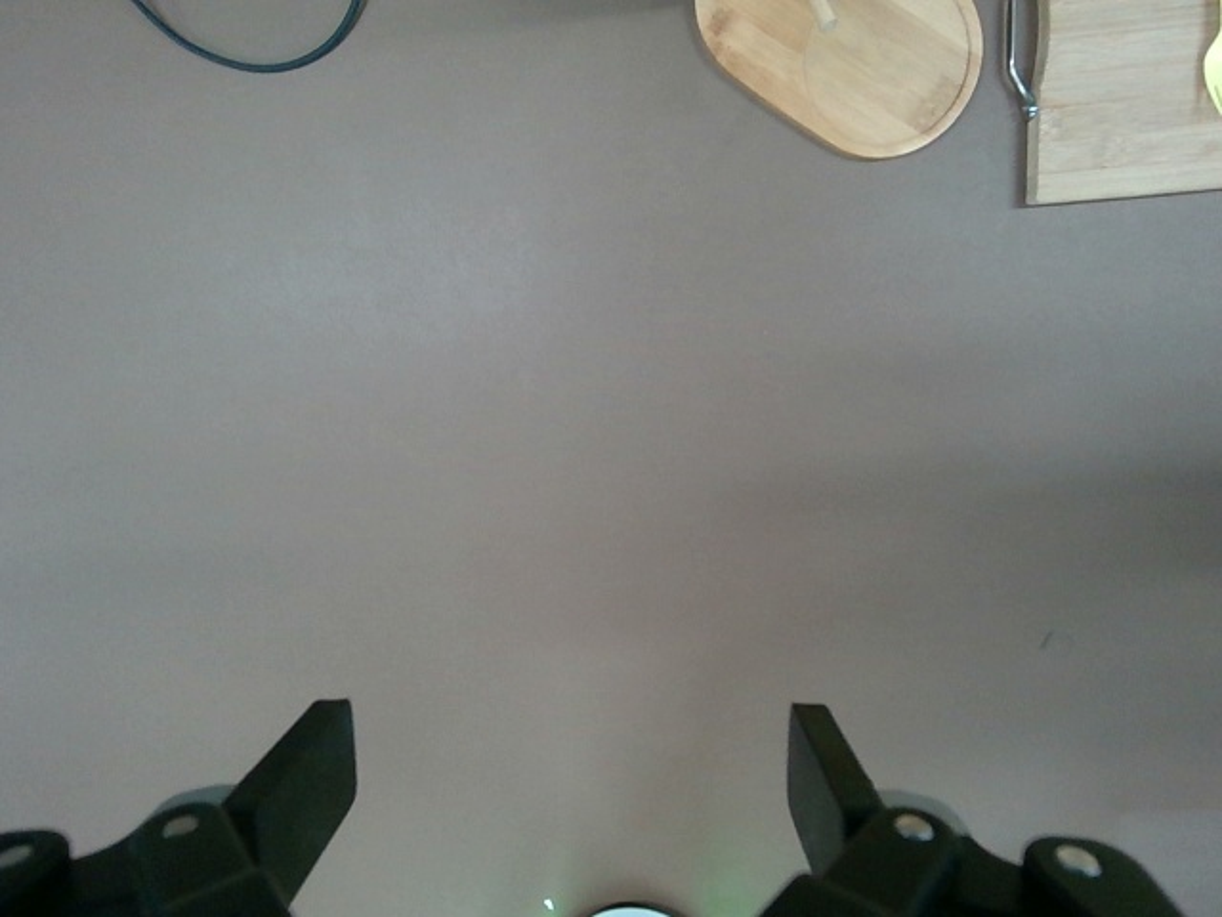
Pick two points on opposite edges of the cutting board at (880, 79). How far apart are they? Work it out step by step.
True size ≈ 17.6 cm
Opposite edges: (734, 79), (976, 79)
Size in the image = 976 - 734 = 242 px
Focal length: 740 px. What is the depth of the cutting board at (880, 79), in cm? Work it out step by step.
Depth = focal length × true size / size in the image = 740 × 17.6 / 242 = 53.8 cm
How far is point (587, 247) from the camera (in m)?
0.582
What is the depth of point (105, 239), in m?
0.597
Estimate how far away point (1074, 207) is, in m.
0.558
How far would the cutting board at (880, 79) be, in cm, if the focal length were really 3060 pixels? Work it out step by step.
Depth = focal length × true size / size in the image = 3060 × 17.6 / 242 = 222.5 cm
